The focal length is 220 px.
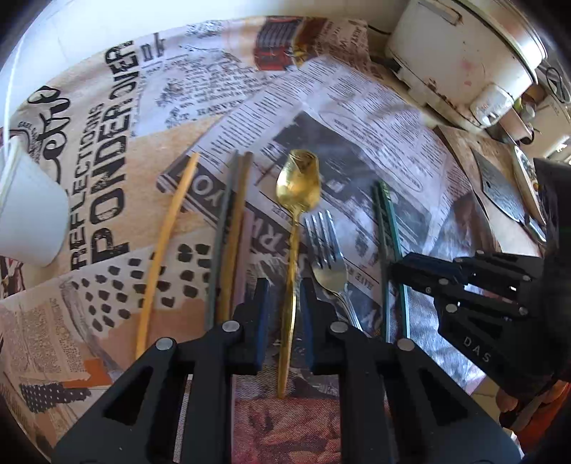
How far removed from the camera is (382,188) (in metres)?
0.185

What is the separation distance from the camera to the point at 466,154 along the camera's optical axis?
22.1 cm

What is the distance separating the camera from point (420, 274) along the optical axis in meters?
0.135

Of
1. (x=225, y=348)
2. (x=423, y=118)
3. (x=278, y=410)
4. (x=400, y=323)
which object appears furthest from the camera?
(x=423, y=118)

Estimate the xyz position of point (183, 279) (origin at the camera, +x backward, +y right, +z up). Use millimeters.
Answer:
(-136, -69, -34)

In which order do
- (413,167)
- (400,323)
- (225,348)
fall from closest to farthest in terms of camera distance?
(225,348) < (400,323) < (413,167)

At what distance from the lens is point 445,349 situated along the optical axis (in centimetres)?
15.0

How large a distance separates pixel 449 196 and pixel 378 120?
12.4cm

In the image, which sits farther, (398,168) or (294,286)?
(398,168)

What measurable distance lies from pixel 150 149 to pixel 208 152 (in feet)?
0.189

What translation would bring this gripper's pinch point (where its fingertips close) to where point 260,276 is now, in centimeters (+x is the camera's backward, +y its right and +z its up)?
(-1.4, -1.7, 0.4)

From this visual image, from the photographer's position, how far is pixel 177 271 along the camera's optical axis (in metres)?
0.137

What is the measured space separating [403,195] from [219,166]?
17.0 cm

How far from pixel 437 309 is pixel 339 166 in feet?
0.457

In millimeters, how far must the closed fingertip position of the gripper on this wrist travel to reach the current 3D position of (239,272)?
33

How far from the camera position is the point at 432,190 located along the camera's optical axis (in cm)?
20.1

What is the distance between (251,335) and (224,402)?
33 millimetres

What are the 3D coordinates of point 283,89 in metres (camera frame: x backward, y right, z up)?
(-0.207, -0.002, 0.156)

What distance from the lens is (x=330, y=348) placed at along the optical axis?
0.232 ft

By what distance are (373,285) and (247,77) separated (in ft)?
0.832

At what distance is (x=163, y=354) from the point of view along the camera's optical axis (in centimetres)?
6.1

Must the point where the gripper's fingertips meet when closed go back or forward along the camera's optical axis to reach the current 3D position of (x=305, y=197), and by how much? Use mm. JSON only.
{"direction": "forward", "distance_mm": 26}

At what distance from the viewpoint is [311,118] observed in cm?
19.9

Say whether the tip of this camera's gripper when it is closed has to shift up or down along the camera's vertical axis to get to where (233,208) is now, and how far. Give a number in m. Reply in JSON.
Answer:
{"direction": "up", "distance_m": 0.051}

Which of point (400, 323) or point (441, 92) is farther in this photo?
point (441, 92)

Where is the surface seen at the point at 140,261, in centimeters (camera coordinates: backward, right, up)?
(-13.2, -10.5, -2.3)

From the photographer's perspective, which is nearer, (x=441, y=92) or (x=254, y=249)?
(x=254, y=249)
